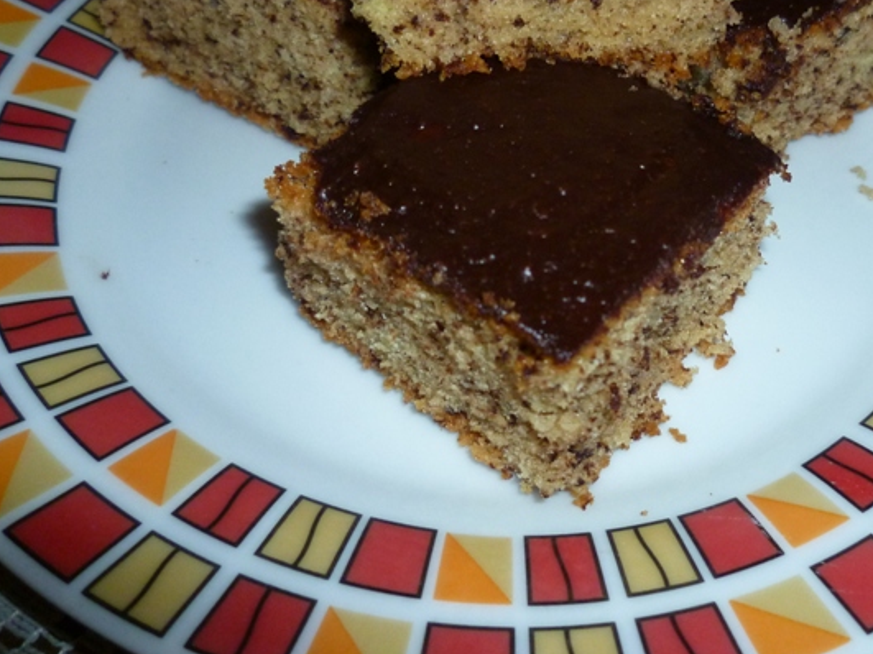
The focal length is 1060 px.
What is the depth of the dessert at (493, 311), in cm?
16.7
